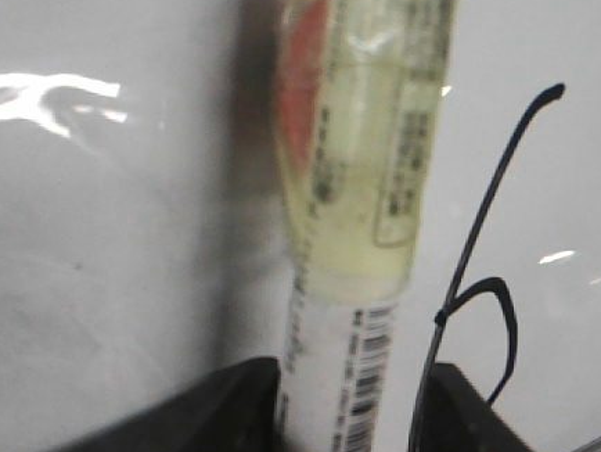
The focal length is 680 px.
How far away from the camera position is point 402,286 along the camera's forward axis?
0.094m

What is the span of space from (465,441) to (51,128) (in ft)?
0.265

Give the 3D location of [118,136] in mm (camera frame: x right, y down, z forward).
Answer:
(-31, -15, 121)

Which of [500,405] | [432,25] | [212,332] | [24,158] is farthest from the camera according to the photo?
[500,405]

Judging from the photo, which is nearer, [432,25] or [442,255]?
[432,25]

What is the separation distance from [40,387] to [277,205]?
0.181 feet

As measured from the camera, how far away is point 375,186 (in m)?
0.088

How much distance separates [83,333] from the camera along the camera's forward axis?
0.126m

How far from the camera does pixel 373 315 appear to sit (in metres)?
0.093

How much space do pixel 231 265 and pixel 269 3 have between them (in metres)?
0.052

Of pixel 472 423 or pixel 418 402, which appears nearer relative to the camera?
pixel 472 423

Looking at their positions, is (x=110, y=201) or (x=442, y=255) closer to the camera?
(x=110, y=201)

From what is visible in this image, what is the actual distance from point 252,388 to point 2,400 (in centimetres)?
4.9

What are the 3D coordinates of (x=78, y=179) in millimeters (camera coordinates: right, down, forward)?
(-37, -8, 119)

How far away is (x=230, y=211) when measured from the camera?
138mm

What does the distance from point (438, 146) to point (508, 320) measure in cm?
4.8

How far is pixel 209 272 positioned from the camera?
0.454 ft

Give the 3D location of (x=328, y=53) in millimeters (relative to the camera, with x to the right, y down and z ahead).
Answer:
(4, -22, 86)

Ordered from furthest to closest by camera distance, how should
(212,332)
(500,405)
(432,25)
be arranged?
(500,405) > (212,332) > (432,25)

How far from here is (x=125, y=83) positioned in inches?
4.75

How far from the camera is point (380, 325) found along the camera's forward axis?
9.3 centimetres

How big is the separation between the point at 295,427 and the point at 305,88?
4.7 cm

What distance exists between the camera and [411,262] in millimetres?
95
